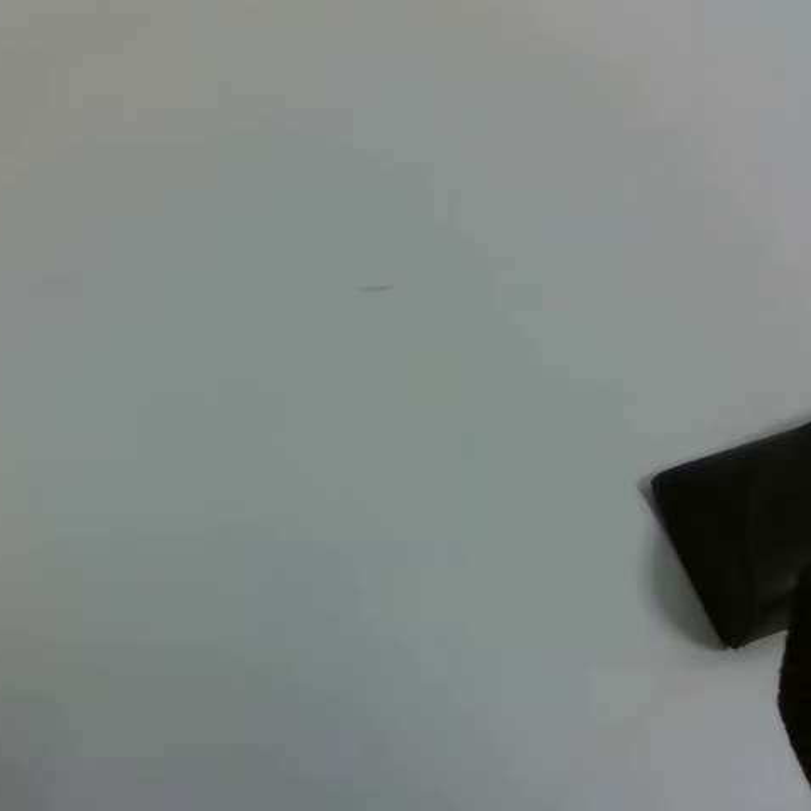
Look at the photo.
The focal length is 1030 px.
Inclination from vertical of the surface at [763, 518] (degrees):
77
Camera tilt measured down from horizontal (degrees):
57
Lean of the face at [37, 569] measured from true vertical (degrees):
90
